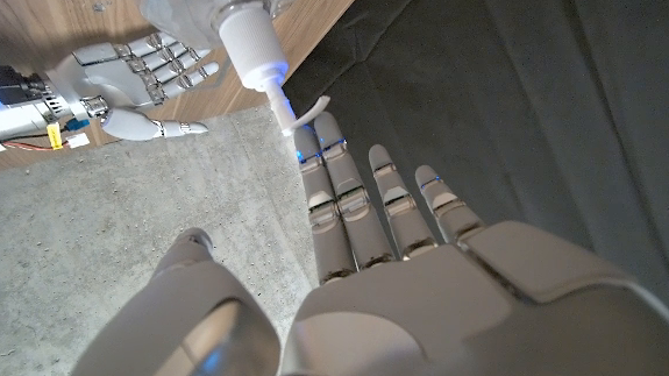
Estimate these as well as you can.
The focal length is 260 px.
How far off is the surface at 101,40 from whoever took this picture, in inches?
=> Approx. 15.8 in
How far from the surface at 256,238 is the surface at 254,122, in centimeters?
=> Approx. 46.1 cm
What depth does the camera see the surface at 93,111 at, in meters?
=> Approx. 0.397 m
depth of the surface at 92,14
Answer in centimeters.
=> Approx. 35.8 cm
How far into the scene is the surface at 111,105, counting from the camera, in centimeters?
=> Approx. 41.1 cm
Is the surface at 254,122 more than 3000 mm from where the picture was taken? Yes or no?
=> No
